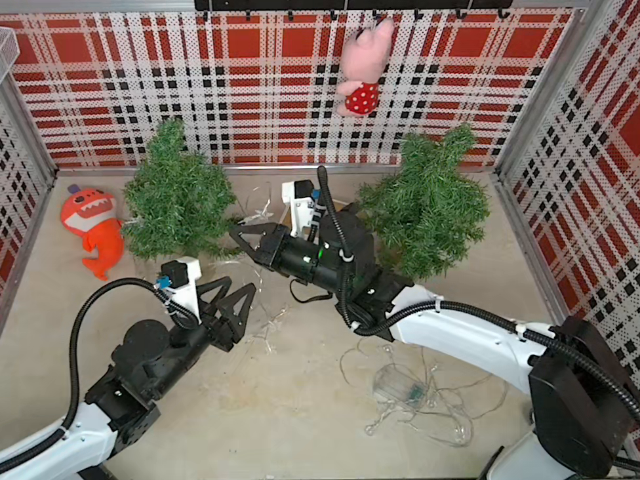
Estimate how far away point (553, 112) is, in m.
1.085
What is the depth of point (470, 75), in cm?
107.6
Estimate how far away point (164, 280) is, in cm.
65.0
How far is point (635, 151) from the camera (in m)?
0.850
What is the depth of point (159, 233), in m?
0.800
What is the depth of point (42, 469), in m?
0.496
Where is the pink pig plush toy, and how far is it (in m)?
(366, 54), 0.918 m
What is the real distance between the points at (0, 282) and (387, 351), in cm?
83.7
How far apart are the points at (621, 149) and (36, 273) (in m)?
1.199
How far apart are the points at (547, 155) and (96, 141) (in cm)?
108.0
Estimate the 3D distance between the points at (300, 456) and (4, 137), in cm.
91.3
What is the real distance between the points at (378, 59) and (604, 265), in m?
0.592
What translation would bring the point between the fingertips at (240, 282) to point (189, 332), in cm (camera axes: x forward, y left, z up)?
-8.3, 6.8, -5.8
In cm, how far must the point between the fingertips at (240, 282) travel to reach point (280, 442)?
30.3
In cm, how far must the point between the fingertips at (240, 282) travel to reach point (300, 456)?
34.0
